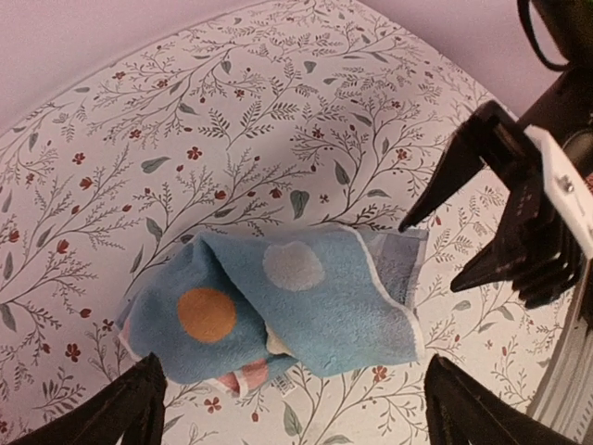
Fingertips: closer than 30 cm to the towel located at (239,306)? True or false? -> true
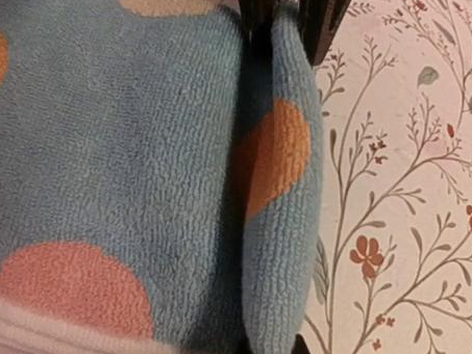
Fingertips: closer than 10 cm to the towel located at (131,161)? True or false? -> true
